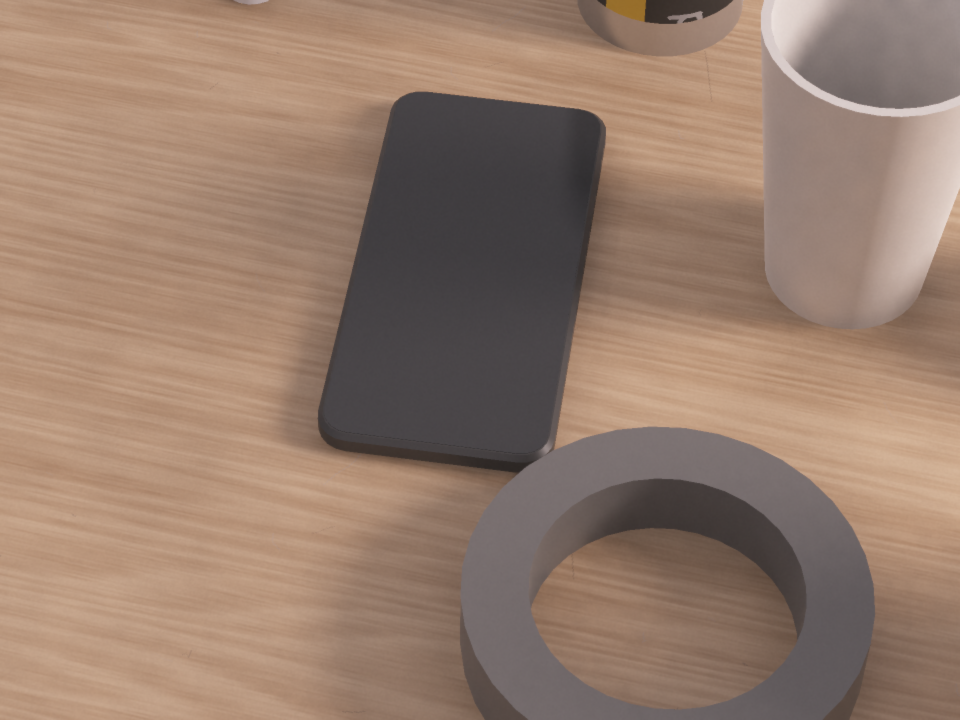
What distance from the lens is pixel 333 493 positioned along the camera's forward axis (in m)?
0.77

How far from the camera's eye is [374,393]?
78.2cm

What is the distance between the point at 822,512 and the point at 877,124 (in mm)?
109

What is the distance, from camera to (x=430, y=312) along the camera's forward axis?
0.80 metres

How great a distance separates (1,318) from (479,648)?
20.1 centimetres

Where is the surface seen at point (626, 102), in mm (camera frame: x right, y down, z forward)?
(48, -85, 871)

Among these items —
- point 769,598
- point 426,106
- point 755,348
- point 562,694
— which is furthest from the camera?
point 426,106

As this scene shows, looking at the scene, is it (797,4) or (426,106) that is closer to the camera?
(797,4)

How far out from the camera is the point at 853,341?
2.647 ft

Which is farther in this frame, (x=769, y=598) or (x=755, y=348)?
(x=755, y=348)

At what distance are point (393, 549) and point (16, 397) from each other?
127 millimetres

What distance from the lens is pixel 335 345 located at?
2.608 feet

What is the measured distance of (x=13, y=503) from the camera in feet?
2.51

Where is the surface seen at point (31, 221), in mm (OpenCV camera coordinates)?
(-142, -44, 835)

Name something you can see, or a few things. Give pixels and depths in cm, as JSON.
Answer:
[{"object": "phone", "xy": [465, 283], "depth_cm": 81.0}]

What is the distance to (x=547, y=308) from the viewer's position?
803 mm

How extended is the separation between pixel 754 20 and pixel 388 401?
0.21 metres

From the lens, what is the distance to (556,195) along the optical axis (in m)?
0.83
